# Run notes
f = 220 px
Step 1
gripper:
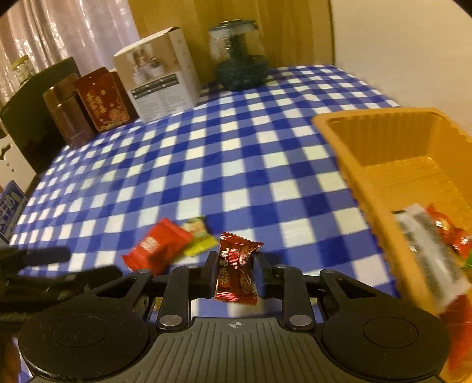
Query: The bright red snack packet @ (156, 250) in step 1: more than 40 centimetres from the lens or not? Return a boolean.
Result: false
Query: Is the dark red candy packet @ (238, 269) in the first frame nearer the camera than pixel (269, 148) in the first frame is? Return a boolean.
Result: true
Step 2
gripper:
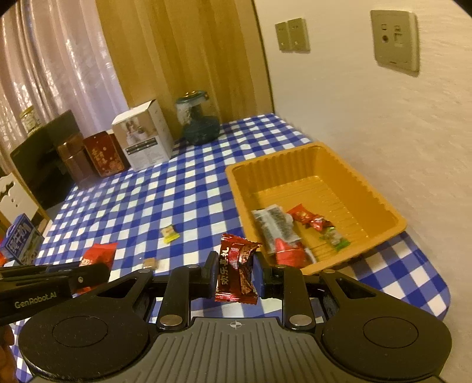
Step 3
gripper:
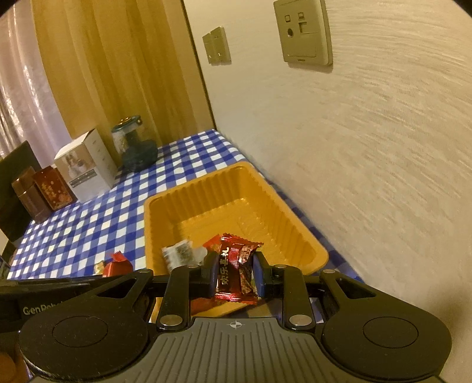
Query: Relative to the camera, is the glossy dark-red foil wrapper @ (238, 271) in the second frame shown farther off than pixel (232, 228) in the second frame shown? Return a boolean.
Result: false
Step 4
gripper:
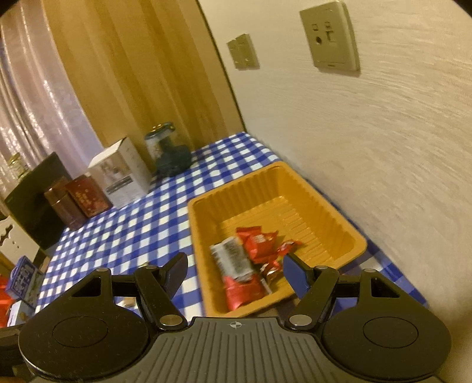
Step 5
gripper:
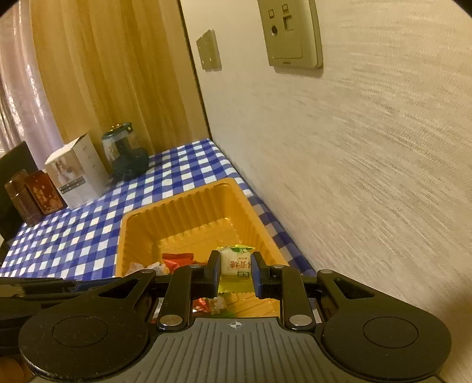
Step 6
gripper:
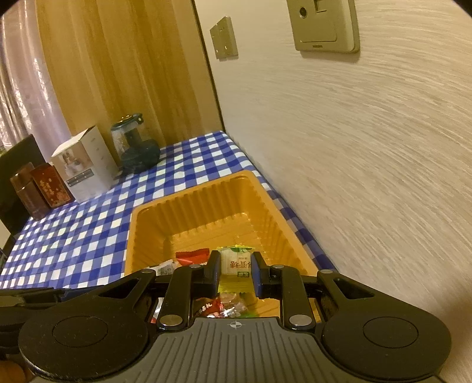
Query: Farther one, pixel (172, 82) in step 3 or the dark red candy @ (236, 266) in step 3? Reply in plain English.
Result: Pixel (172, 82) in step 3 is further away.
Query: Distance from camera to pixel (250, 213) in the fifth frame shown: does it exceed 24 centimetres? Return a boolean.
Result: true
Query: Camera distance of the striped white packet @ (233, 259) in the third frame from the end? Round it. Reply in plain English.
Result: 31 centimetres or so.
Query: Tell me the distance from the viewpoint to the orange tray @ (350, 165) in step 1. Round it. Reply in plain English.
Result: I'd estimate 15 centimetres.
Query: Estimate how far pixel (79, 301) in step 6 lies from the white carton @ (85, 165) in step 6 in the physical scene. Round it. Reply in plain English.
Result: ~61 centimetres
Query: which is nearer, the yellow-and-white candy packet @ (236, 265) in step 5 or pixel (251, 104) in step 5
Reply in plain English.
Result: The closer one is the yellow-and-white candy packet @ (236, 265) in step 5.
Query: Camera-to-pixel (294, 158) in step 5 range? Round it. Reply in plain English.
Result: Depth: 25 centimetres.
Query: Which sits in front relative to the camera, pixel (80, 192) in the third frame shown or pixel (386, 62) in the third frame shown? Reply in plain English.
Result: Pixel (386, 62) in the third frame shown sits closer.
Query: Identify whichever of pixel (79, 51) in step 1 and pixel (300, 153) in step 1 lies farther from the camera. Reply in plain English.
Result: Probably pixel (79, 51) in step 1.
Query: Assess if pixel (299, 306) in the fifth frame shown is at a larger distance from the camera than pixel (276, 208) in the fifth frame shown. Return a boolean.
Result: false
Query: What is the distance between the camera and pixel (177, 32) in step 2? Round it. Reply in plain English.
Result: 53 centimetres, roughly.
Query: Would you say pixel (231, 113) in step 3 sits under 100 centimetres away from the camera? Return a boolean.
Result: true
